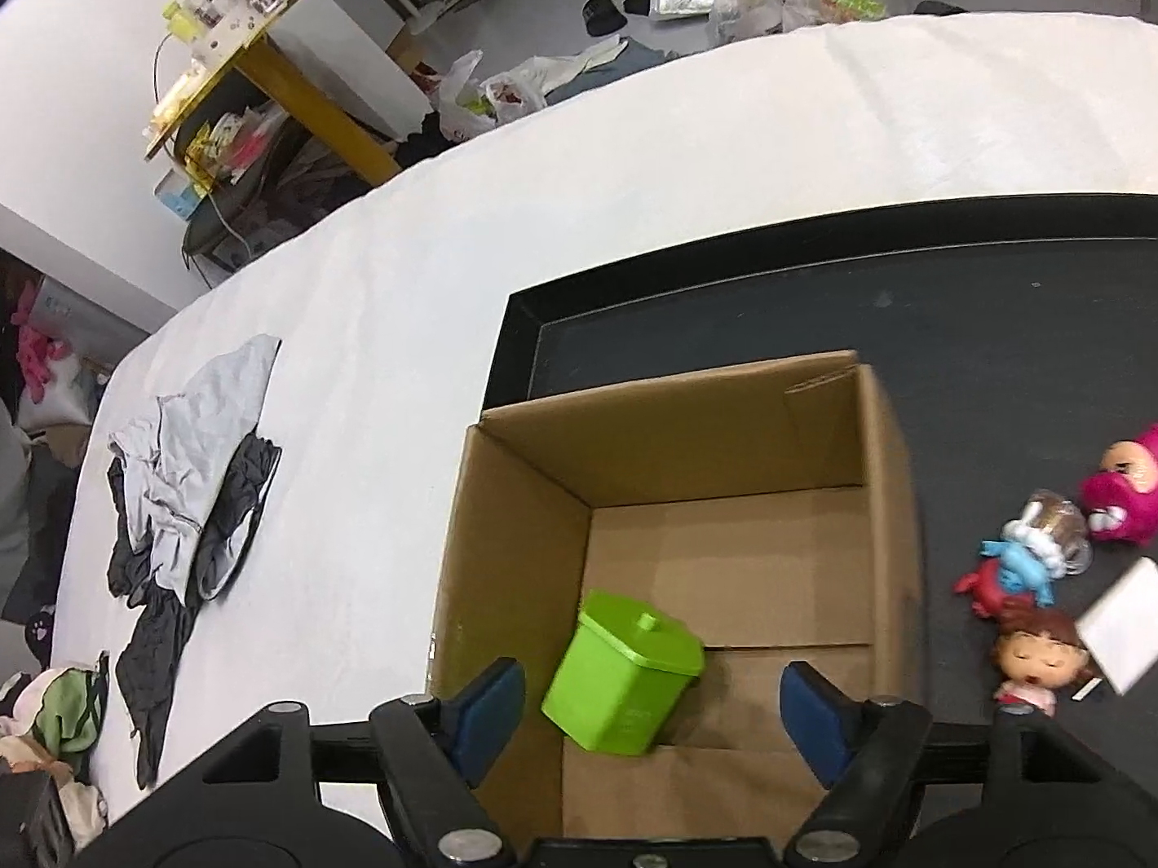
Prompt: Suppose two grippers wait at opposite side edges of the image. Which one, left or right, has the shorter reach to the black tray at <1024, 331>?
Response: right

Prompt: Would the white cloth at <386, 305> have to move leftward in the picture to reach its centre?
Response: no

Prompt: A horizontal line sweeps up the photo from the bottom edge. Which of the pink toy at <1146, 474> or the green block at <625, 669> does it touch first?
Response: the green block

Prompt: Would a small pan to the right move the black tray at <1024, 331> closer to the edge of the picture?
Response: no

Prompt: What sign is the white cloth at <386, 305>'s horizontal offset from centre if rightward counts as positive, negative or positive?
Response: negative

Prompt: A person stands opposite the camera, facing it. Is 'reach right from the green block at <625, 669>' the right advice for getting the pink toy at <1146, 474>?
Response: no

